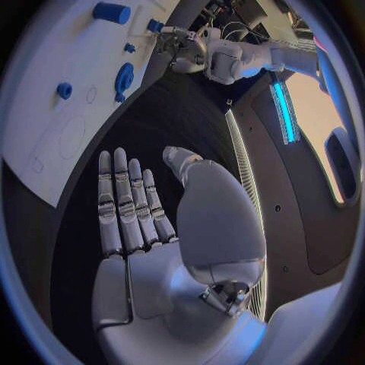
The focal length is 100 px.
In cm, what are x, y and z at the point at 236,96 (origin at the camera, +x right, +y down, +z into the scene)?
(179.8, -221.2, 253.3)

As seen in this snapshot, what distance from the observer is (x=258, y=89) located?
184.4cm

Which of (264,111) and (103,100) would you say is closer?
(103,100)

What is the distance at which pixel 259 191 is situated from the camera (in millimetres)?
1506

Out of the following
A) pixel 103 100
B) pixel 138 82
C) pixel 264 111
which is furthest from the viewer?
pixel 264 111

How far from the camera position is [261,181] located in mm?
1524

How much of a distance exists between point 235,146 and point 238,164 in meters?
0.464

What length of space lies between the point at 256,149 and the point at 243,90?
184.1 centimetres

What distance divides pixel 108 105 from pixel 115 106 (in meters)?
0.041

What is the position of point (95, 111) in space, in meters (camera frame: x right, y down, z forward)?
(-0.158, -0.107, 0.135)

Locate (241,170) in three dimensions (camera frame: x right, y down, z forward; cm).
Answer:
(138.2, -21.3, 204.5)

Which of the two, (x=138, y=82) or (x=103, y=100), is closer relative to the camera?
(x=103, y=100)

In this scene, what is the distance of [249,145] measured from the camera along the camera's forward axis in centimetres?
196.4

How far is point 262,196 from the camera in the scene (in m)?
1.425

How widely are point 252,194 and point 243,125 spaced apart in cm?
156.5

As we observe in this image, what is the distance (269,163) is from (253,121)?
40.62 inches

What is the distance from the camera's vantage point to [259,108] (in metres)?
1.803

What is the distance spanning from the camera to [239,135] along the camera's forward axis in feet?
7.554

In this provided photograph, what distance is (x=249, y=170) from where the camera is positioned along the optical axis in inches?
72.61

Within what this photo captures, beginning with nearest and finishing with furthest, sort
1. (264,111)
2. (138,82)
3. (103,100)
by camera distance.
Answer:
1. (103,100)
2. (138,82)
3. (264,111)

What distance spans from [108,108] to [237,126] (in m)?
3.094

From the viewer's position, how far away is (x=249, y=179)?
1.773 meters
